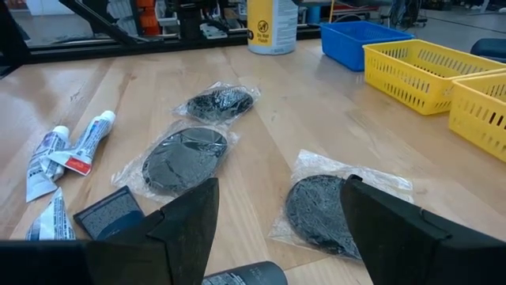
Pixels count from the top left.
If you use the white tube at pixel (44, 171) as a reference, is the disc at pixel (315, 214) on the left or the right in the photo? right
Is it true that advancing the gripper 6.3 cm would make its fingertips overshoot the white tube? no
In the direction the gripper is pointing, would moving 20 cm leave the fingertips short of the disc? no
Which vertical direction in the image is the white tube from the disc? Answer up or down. up
